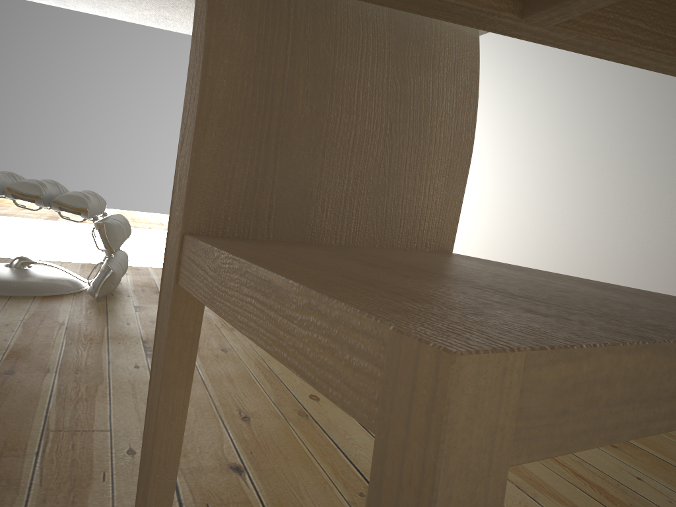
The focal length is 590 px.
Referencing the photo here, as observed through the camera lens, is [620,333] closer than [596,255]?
Yes

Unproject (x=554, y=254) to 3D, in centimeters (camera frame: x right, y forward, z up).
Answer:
(188, 507, -16)

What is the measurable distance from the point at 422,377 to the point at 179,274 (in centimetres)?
38

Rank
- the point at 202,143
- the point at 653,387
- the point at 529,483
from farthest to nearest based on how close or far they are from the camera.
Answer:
1. the point at 529,483
2. the point at 202,143
3. the point at 653,387

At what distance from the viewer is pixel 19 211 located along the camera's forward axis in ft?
18.6

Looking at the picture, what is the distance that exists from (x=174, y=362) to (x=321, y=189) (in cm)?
23

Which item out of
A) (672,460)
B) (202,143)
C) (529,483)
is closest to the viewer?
(202,143)

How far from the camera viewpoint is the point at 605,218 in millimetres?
4594

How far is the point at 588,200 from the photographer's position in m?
4.77

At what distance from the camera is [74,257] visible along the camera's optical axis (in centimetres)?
321

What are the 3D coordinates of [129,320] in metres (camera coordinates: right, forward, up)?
(-0.70, 1.97, -0.28)

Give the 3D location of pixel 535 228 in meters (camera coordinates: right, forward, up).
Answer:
(1.80, 5.32, 0.07)

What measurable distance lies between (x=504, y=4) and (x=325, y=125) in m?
0.25

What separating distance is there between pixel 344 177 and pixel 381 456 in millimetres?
425

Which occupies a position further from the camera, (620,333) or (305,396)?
(305,396)

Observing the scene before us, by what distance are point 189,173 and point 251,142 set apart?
0.07 metres

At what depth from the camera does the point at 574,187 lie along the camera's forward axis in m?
4.93

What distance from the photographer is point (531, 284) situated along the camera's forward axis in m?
0.48

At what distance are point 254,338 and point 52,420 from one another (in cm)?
94

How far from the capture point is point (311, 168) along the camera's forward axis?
613 millimetres

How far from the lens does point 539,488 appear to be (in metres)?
1.09

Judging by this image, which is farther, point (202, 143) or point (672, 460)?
point (672, 460)

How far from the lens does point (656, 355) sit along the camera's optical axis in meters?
0.29
